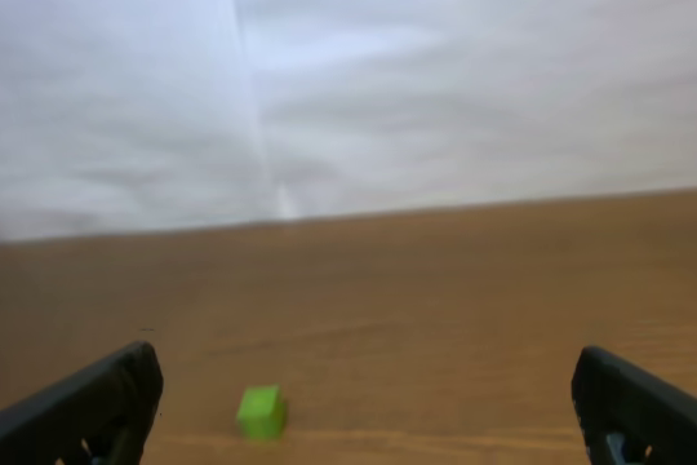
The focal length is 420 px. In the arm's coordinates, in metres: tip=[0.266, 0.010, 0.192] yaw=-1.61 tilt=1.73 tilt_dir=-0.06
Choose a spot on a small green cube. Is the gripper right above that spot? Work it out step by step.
Small green cube: at (261, 412)
Spot straight below the gripper: below the picture
Offset right in the picture ~ -0.115 m
Offset up in the picture ~ 0.151 m
Picture right, in the arm's axes = (cos(yaw), sin(yaw)) = (cos(-1.61), sin(-1.61)) = (-0.039, -0.999)
Picture up, in the arm's axes = (-sin(yaw), cos(yaw)) = (0.999, -0.039)
Move = offset right * picture right + offset up * picture up = -0.115 * (-0.039, -0.999) + 0.151 * (0.999, -0.039) = (0.155, 0.109) m
New position = tip + move = (0.266, 0.010) + (0.155, 0.109) = (0.421, 0.119) m
Distance to move = sqrt(0.155**2 + 0.109**2) = 0.189 m
Lined up (within 0.02 m)? 0.189 >= 0.02, so no
